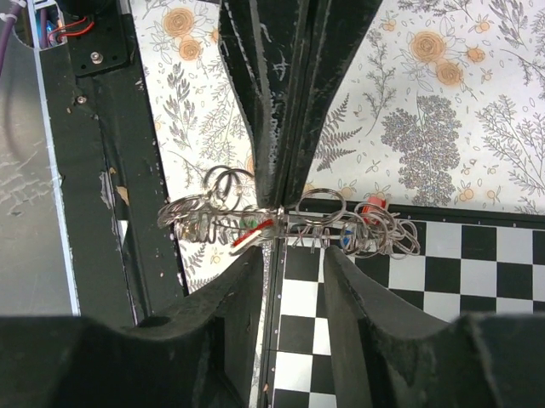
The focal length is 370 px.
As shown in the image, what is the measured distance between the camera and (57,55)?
0.473 metres

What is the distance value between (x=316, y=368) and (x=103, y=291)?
0.247 meters

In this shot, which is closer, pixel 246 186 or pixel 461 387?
pixel 461 387

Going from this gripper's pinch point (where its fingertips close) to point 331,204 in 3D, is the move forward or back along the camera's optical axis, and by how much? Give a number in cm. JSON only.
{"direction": "forward", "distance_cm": 23.8}

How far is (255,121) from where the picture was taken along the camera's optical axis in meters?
0.150

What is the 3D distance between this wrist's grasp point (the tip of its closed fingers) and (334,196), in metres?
0.268

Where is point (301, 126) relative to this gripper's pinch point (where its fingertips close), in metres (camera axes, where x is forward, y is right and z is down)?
(-0.024, 0.002, -0.046)

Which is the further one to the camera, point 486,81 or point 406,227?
point 486,81

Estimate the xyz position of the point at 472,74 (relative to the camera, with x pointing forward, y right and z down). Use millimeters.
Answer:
(409, 229, -149)

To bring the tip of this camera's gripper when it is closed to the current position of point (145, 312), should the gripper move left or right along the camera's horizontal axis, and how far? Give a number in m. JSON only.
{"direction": "left", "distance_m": 0.148}

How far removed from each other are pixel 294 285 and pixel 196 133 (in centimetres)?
20.9

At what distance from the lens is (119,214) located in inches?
16.99

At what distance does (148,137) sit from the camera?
443mm

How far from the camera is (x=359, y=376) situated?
0.224ft

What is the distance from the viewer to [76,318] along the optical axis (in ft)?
0.117

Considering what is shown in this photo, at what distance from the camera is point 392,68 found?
42.1cm

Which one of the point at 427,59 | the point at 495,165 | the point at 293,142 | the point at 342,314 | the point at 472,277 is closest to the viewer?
the point at 342,314

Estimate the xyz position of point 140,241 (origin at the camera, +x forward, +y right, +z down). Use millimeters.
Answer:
(424, -148, 43)

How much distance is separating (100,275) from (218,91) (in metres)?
0.251

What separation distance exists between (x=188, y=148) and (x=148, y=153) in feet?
0.157

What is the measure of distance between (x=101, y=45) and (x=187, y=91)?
0.124 metres

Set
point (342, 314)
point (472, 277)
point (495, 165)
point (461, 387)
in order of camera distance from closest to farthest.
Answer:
point (461, 387) < point (342, 314) < point (472, 277) < point (495, 165)

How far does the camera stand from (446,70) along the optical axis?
413mm

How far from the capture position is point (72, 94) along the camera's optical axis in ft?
1.511

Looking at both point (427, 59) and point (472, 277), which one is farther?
point (427, 59)

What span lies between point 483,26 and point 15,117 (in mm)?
572

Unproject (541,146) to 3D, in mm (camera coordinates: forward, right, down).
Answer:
(387, 297, -64)
